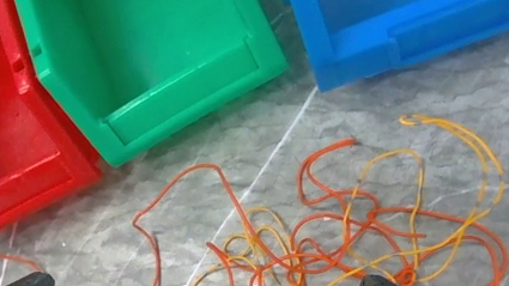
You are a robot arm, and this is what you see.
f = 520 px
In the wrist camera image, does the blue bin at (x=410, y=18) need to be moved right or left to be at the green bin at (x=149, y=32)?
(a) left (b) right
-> (a)
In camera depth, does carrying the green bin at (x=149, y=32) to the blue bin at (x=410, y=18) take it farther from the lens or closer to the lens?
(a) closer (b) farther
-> (a)
